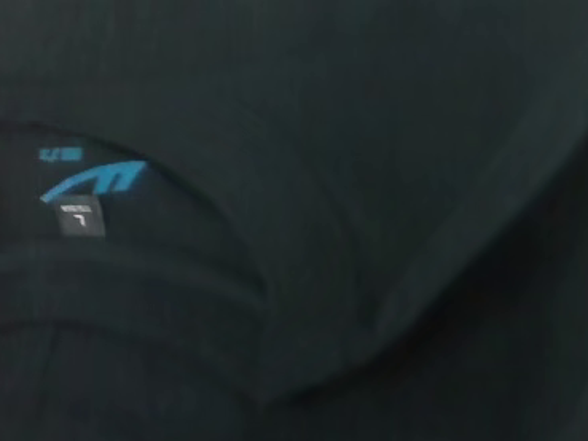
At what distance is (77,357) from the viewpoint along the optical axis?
0.312 m

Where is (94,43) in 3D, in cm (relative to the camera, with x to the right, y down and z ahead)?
(-7.2, -6.4, 36.7)

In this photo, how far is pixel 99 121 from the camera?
1.133ft

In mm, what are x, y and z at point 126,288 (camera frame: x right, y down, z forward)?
(-53, 22, 311)

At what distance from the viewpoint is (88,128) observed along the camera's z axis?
34.6 cm

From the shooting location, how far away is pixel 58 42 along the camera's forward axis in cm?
37.8

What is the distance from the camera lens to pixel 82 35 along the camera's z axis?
0.372 m

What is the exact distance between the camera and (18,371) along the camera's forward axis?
0.322m

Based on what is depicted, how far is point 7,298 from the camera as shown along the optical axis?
1.092 ft

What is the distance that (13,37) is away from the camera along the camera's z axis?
39.3 centimetres

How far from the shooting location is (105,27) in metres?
0.367
